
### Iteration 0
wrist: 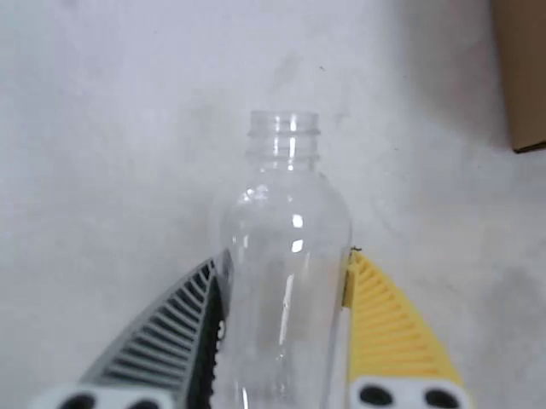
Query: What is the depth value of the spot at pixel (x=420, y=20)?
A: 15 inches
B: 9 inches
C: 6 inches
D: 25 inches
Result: C
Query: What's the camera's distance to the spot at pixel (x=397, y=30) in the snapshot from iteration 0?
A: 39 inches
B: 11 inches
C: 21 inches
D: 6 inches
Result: D

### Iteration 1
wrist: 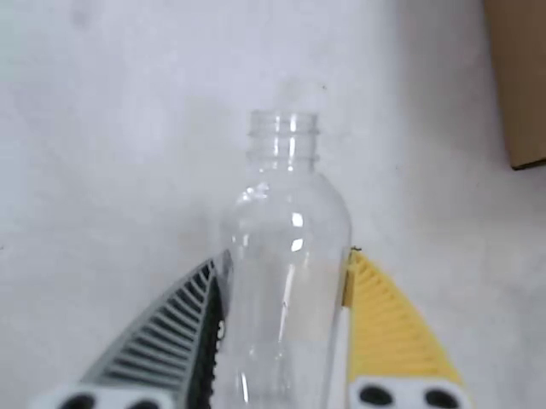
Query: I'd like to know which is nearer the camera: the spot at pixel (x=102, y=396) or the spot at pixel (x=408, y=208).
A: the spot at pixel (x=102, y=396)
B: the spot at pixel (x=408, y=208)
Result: A
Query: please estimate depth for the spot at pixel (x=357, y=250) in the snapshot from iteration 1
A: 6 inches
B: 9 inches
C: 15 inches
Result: A
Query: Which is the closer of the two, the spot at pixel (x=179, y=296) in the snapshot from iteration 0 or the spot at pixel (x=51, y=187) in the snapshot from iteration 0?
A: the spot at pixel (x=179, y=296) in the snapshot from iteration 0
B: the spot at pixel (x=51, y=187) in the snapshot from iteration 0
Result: A
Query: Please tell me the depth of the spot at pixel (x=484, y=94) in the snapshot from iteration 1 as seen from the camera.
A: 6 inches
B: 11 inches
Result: A
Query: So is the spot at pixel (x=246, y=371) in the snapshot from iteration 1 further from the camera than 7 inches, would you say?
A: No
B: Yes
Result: A
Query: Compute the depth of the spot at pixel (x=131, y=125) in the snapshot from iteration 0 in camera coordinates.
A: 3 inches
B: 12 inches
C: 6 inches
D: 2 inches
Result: C
